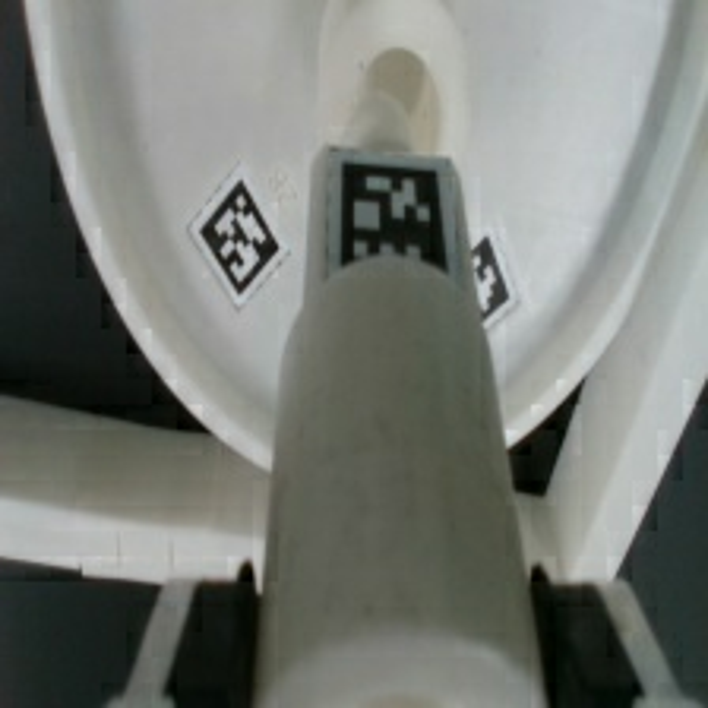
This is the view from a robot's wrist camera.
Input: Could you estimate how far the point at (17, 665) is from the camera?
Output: approximately 263mm
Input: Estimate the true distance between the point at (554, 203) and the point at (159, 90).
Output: approximately 136mm
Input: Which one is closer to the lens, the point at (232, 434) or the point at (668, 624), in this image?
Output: the point at (232, 434)
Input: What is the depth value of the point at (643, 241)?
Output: approximately 176mm
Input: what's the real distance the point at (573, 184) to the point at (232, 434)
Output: approximately 133mm
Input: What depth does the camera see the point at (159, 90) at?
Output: approximately 158mm
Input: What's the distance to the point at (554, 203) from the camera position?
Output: approximately 179mm
